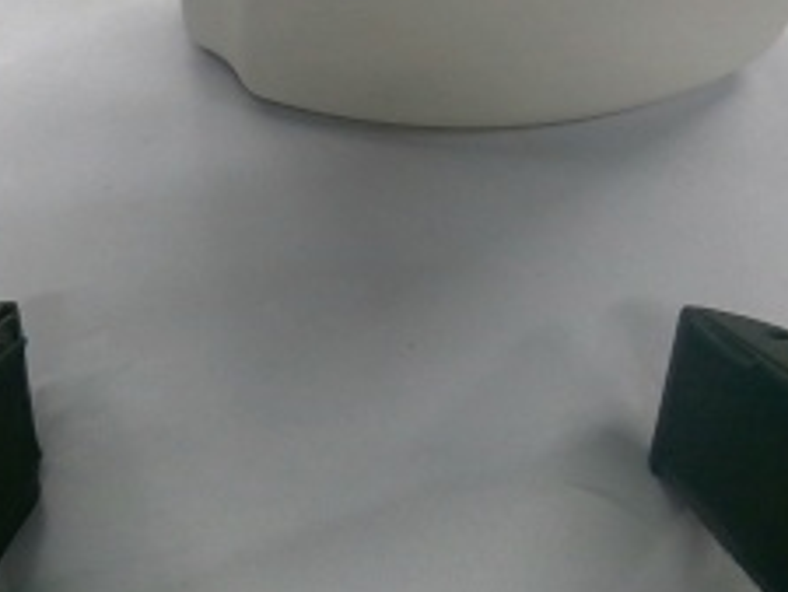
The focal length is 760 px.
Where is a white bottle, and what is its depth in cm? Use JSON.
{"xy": [439, 33], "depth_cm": 10.8}
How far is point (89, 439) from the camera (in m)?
0.104
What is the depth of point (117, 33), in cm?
13.4
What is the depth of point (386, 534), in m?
0.099
